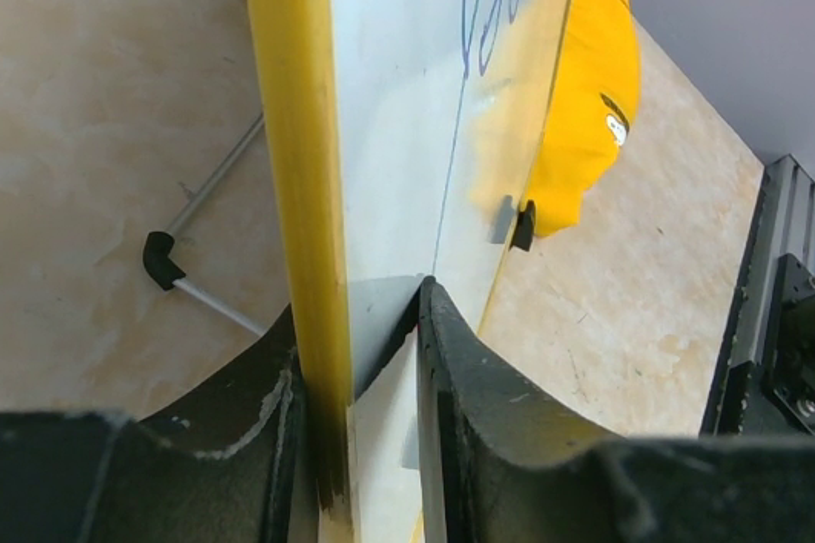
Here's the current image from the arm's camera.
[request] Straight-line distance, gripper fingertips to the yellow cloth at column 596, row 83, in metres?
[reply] About 0.398 m.
